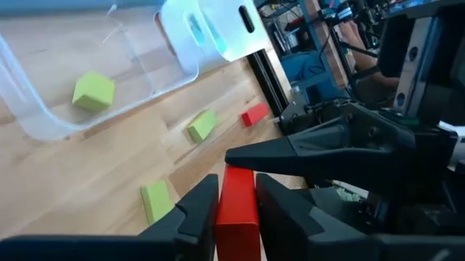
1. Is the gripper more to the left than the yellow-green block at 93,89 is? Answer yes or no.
No
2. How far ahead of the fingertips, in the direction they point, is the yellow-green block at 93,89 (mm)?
168 millimetres ahead.
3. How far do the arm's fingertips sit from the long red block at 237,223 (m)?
Close to 0.031 metres.
